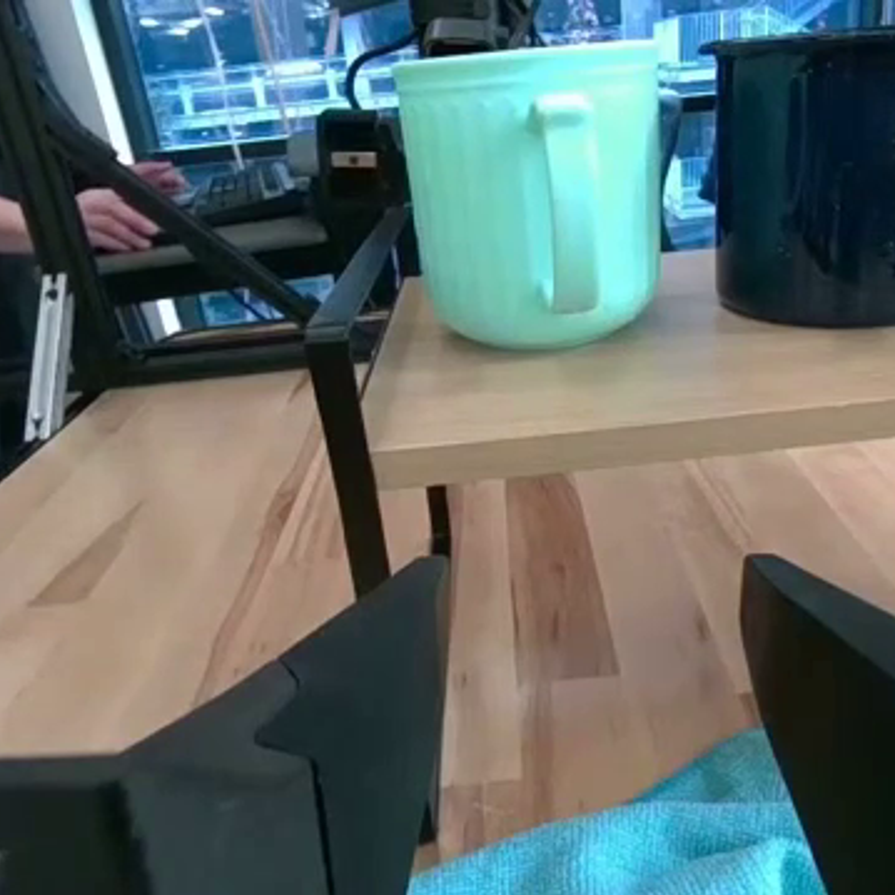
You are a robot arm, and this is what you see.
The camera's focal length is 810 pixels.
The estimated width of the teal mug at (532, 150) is 3 inches.
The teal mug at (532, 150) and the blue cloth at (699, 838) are 8 inches apart.
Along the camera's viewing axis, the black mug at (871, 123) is 9 inches out.
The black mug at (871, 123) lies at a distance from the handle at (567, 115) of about 4 inches.
